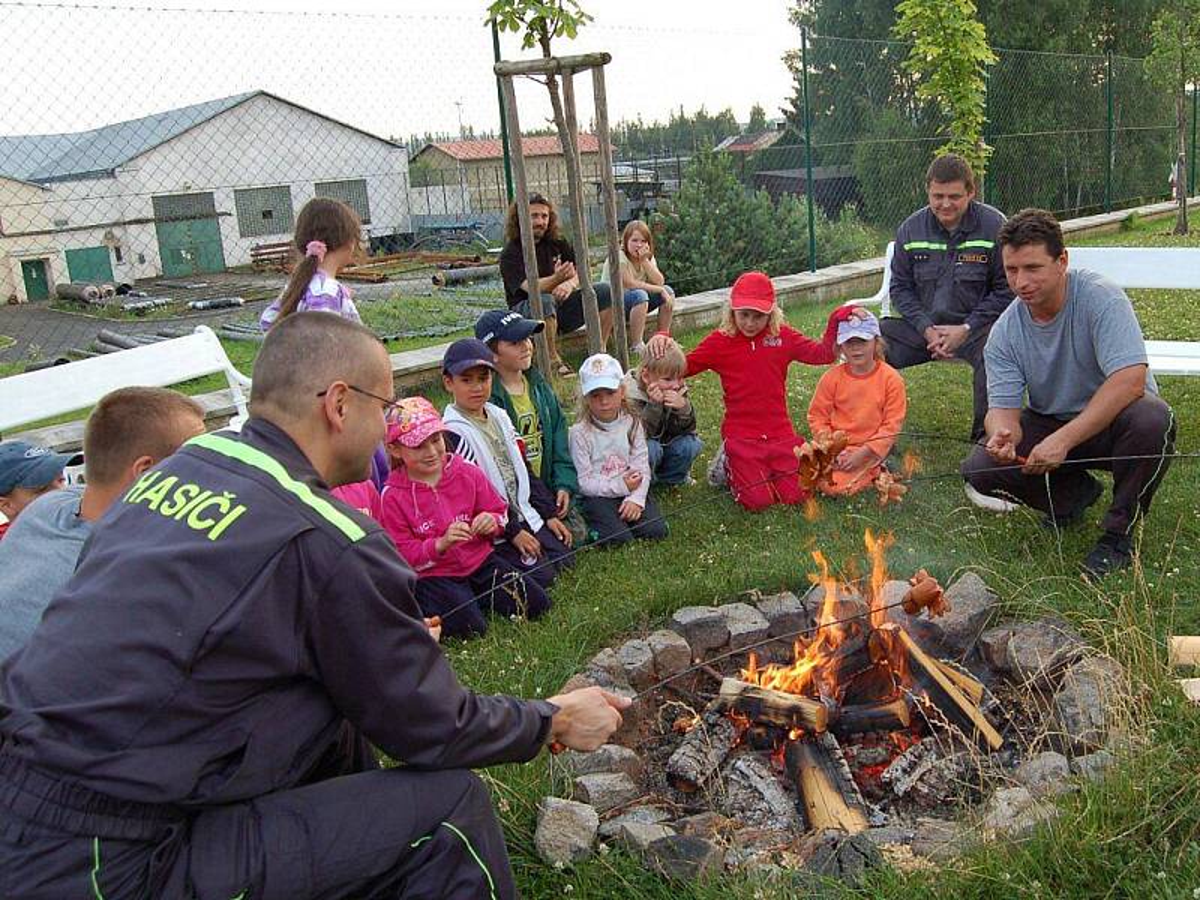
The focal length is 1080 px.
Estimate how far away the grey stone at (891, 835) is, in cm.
288.9
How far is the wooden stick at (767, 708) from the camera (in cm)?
346.1
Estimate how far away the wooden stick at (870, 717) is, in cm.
355.5
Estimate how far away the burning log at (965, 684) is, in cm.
356.4
